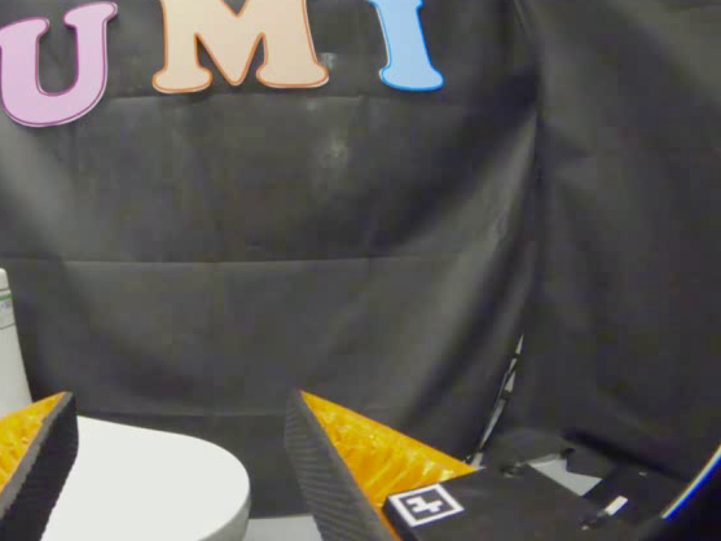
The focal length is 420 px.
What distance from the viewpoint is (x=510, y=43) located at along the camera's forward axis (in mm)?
840

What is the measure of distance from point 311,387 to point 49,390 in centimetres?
53.8

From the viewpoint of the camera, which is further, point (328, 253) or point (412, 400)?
point (412, 400)

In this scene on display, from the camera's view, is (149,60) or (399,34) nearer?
(149,60)

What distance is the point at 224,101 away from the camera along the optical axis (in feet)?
2.222

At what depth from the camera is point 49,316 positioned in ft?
2.115

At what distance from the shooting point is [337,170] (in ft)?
2.506

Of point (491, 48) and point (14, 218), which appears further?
point (491, 48)

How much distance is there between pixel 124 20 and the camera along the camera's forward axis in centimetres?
58.5

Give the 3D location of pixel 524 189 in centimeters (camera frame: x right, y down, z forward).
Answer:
(38.1, -18.6, 88.4)

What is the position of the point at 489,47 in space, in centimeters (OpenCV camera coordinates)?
(35.4, -54.7, 82.3)

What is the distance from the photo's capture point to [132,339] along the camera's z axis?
0.702m

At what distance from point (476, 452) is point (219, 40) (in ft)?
3.938

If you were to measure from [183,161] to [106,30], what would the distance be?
1.170 ft

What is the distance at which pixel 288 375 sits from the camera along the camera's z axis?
0.804m

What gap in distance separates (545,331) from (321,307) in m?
0.525

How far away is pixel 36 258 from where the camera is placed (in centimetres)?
62.6

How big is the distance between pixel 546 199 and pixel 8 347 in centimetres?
109.0

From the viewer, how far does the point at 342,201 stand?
30.66 inches

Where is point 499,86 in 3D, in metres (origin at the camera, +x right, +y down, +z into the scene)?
(0.351, -0.440, 0.840)

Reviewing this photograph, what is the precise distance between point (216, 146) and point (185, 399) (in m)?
0.561
